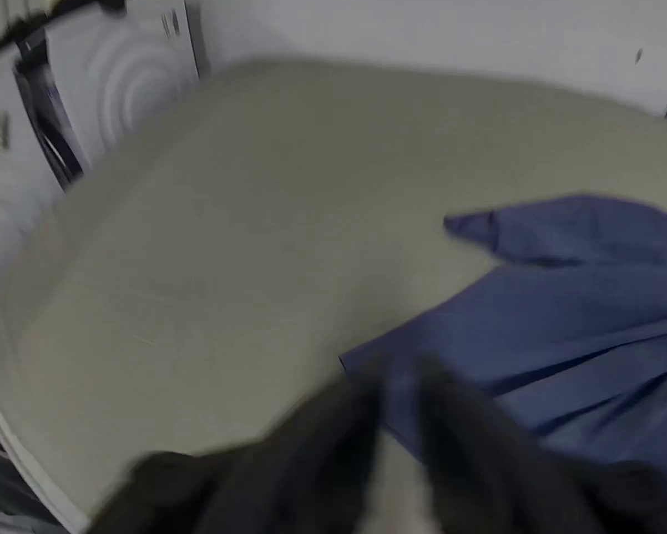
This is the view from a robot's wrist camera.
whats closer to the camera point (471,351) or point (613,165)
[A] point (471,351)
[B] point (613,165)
A

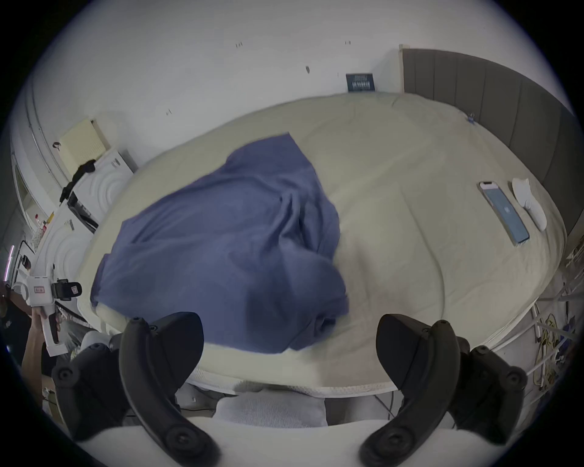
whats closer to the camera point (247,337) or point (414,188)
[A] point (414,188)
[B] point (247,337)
B

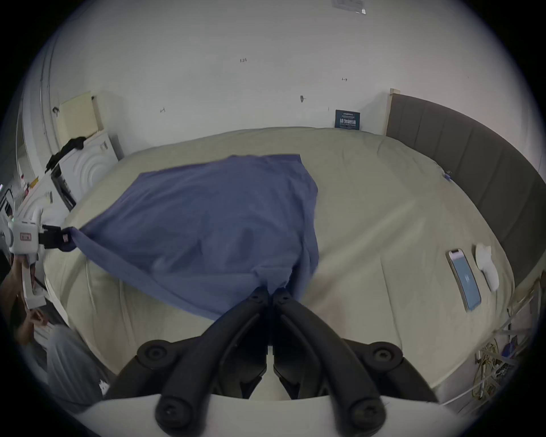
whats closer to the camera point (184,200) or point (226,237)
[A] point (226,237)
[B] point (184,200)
A

